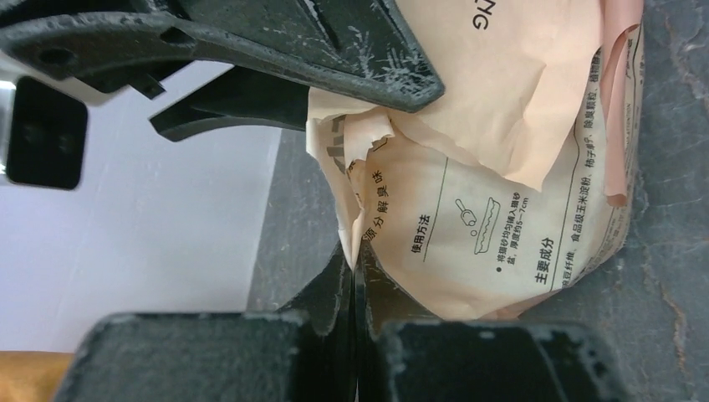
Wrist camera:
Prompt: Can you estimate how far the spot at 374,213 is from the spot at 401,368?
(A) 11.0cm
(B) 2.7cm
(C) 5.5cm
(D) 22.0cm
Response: (A) 11.0cm

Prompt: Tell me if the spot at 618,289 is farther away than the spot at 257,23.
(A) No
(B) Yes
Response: (B) Yes

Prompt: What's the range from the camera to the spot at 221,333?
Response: 3.3cm

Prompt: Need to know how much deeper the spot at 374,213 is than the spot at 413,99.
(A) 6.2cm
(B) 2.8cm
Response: (B) 2.8cm

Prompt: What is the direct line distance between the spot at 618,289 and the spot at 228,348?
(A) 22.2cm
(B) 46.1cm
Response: (A) 22.2cm

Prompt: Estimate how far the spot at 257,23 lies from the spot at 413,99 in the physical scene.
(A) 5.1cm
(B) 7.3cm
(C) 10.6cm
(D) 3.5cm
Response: (A) 5.1cm

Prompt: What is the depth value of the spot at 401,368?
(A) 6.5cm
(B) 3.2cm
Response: (B) 3.2cm

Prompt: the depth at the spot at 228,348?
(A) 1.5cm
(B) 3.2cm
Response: (B) 3.2cm

